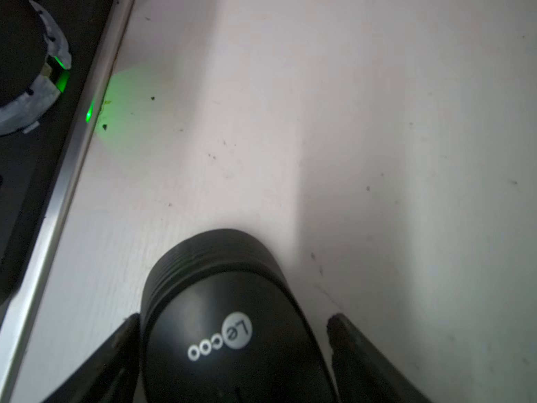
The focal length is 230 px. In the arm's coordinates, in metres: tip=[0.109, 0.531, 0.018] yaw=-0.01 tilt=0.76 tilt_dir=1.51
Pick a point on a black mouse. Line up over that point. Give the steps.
Black mouse: at (223, 333)
Where the gripper would land: (238, 326)
Gap right in the picture ~ -0.006 m
Gap up in the picture ~ 0.004 m
Picture right, in the arm's axes = (cos(yaw), sin(yaw)) = (cos(-0.01), sin(-0.01)) = (1.000, -0.010)
Picture up, in the arm's axes = (-sin(yaw), cos(yaw)) = (0.010, 1.000)
Move = gap right * picture right + gap up * picture up = -0.006 * (1.000, -0.010) + 0.004 * (0.010, 1.000) = (-0.006, 0.004) m
Goal = tip + move = (0.109, 0.531) + (-0.006, 0.004) = (0.103, 0.535) m
Distance to move = sqrt((-0.006)**2 + 0.004**2) = 0.007 m
Lined up before the move (within 0.02 m)? 0.007 < 0.02, so yes
